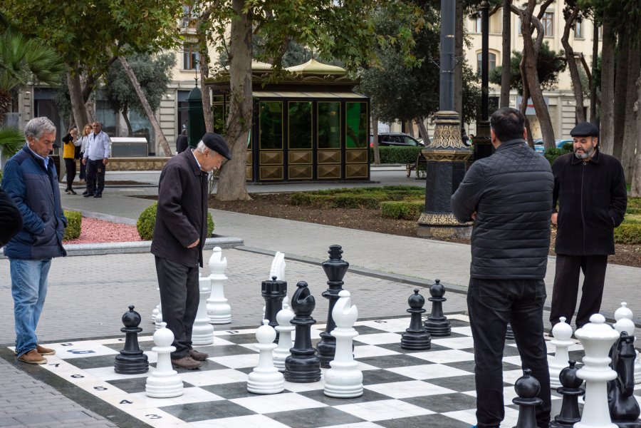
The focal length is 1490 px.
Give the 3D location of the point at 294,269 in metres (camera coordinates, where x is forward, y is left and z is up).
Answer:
(18.06, 0.32, -0.68)

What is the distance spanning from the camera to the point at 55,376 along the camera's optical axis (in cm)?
967

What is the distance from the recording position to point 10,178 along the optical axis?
1055cm

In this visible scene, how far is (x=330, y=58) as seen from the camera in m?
29.6

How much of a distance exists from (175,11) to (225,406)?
2297 centimetres

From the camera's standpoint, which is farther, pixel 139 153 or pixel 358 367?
pixel 139 153

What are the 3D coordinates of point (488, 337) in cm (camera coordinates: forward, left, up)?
(768, -87, -63)

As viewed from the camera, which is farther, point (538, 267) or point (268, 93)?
point (268, 93)

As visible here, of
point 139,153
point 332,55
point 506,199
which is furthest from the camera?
point 139,153

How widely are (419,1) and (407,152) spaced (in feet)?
77.9

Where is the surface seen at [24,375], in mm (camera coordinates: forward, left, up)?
(9726, 1935, -1055)

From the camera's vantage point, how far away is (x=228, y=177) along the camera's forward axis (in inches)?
1335

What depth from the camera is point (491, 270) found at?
300 inches

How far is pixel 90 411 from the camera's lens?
835 centimetres

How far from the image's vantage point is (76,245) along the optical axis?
20.1m

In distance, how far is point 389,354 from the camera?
35.9ft

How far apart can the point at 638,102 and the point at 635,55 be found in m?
7.26

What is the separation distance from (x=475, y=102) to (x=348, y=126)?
53.9 feet

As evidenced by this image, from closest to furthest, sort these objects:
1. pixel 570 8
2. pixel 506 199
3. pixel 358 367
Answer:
pixel 506 199 → pixel 358 367 → pixel 570 8

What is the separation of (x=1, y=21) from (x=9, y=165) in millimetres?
15263

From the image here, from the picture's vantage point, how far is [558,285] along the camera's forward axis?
11602 millimetres

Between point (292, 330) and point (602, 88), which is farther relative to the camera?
point (602, 88)

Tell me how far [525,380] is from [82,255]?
1382 centimetres
